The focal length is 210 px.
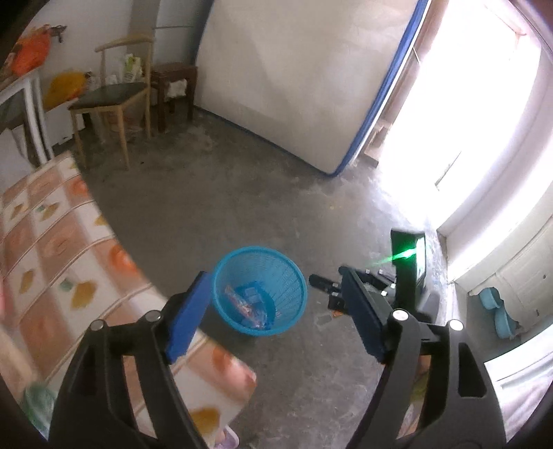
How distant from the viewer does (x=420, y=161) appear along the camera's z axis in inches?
76.54

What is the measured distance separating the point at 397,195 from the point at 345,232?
79.3cm

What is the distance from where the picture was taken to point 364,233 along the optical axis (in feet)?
3.640

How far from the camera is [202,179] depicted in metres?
1.041

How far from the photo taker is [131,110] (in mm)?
1045

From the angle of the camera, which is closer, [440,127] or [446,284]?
[446,284]

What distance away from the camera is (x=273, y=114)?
130.2 centimetres

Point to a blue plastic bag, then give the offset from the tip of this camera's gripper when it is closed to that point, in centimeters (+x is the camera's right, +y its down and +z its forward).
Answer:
[254, 293], offset (-7.6, 20.0, 52.4)

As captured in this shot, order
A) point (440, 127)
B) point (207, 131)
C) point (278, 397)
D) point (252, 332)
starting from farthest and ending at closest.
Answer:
point (440, 127) > point (207, 131) > point (278, 397) > point (252, 332)

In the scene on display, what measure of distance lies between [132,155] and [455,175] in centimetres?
283.3

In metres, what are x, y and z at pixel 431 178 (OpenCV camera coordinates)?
(1.769, -0.492, 1.966)

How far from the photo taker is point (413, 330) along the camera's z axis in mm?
64

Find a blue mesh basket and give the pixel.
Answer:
[293,276]

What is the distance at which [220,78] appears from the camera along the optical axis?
1322 mm

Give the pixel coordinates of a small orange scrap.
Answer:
(337, 314)

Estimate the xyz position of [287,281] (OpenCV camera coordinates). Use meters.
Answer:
(0.027, 0.183, 0.623)

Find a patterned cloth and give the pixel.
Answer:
(52, 248)

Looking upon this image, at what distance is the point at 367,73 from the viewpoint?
901mm

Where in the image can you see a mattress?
(293, 76)

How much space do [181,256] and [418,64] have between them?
98.81 inches

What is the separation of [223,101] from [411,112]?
1851 millimetres

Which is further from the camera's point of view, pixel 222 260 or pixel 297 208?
pixel 297 208
